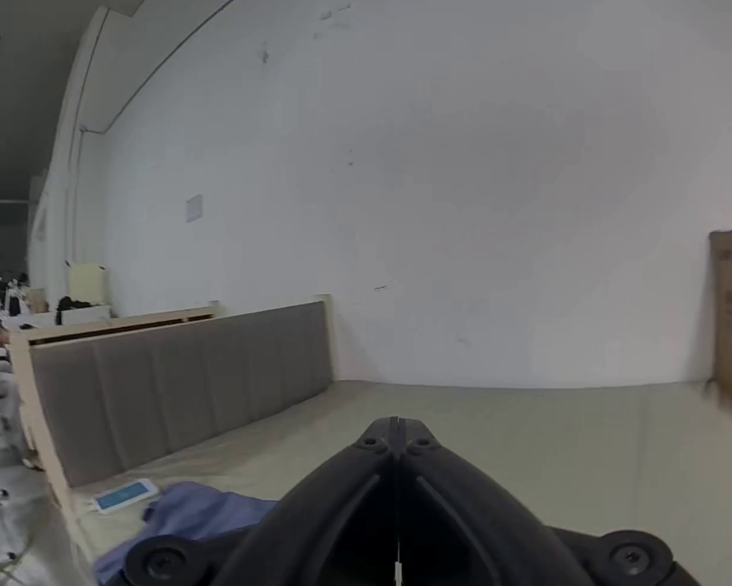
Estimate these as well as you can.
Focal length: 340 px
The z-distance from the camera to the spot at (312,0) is 146 centimetres.
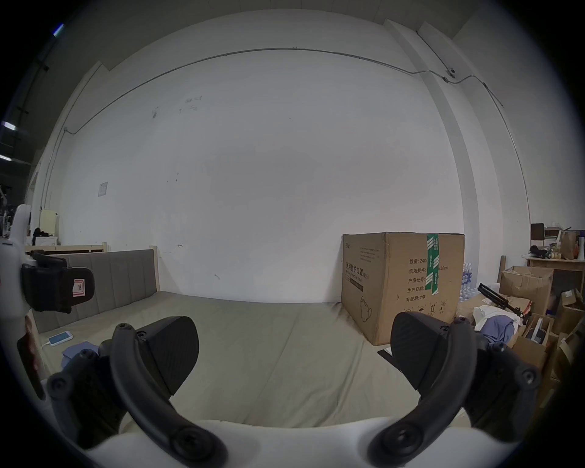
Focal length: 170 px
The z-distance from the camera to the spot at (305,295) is 121 centimetres.
